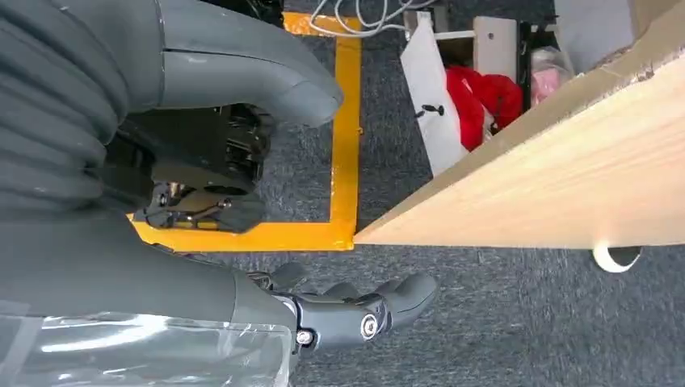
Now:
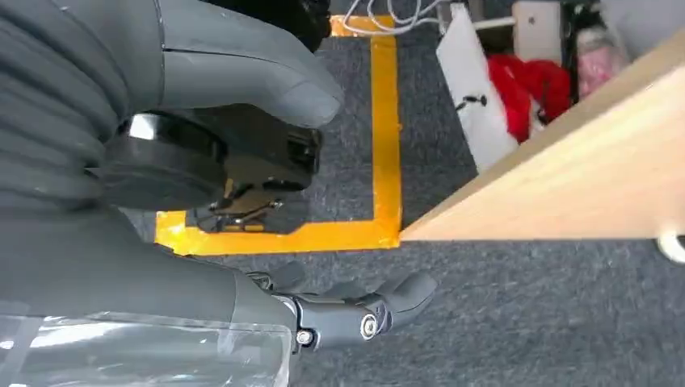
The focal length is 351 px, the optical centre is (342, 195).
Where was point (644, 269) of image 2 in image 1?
[579, 278]
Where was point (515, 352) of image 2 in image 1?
[459, 354]
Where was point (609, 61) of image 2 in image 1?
[559, 81]
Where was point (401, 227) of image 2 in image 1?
[355, 230]
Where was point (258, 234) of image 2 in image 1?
[211, 231]
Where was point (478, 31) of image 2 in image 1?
[439, 42]
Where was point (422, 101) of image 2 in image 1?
[384, 106]
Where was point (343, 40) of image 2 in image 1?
[309, 39]
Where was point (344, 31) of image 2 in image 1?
[310, 30]
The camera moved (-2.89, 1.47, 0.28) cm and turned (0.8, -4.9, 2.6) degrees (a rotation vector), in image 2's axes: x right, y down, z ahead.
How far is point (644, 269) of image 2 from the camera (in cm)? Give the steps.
Same point in image 1: (579, 278)
Lens distortion: small
Without the rotation = (579, 278) rotated by (-0.8, 4.9, -2.6) degrees = (630, 277)
Shift in x = 630 − 644 = -14 px
Pixels from centre = 630 − 342 = 288 px
Depth = (focal length × move right − pixels from centre × move ahead) / shift = (351 × (-2.89) − 288 × 0.28) / (-14) = (-1014.39 − 80.64) / (-14) = -1095.03 / (-14) = 78.2 cm
